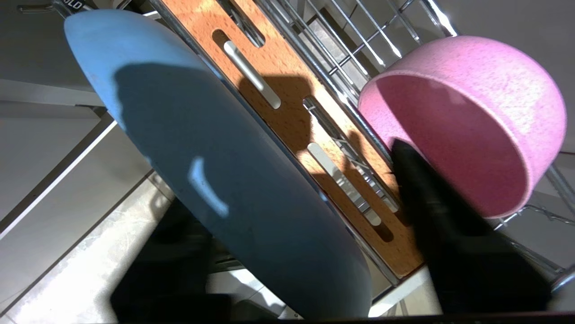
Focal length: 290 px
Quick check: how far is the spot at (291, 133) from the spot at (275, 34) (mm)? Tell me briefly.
Roughly 58 millimeters.
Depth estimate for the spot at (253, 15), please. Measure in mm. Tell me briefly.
Around 170 millimeters.
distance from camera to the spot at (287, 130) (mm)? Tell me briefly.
It's 177 millimeters away.
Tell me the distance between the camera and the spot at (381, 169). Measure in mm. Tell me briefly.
Depth: 177 millimeters.
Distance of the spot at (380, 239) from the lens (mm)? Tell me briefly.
Around 185 millimeters.
